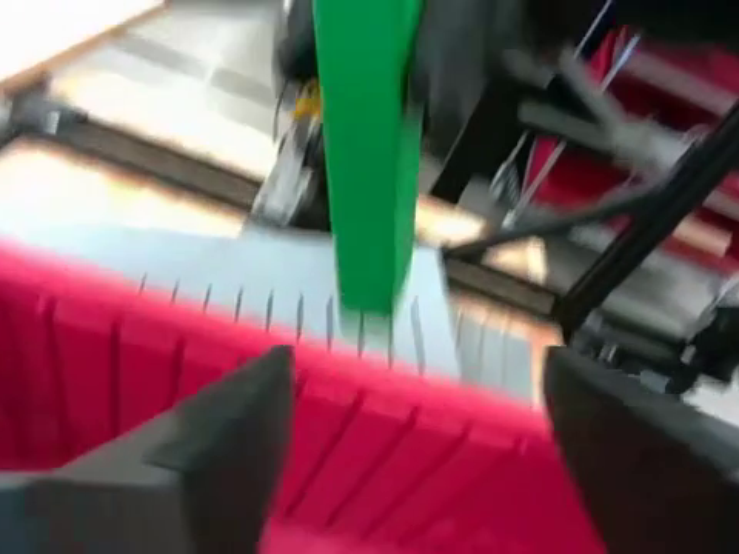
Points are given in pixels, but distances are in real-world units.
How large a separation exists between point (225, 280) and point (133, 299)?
11.56 inches

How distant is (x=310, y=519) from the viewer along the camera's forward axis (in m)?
0.378

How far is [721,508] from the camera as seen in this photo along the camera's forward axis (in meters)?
0.055

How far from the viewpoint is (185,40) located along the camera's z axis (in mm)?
2653

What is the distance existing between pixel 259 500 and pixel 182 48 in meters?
2.953

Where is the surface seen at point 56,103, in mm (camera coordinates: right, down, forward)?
(-388, -215, 618)

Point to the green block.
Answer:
(370, 154)

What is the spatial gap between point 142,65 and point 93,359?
2513mm

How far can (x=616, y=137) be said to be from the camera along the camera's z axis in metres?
1.101

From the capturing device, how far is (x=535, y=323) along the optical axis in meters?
0.672

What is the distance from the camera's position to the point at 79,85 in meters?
0.689

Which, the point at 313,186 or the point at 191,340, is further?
the point at 313,186

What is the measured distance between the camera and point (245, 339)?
25.7cm

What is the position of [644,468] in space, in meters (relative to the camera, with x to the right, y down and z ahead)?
(0.039, 0.027, 0.069)

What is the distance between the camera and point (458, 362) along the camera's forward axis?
1.887 ft

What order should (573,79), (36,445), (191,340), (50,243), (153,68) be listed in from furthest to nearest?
(153,68) > (573,79) > (50,243) > (36,445) > (191,340)

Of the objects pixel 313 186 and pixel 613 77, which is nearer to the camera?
pixel 313 186

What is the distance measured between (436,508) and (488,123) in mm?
946
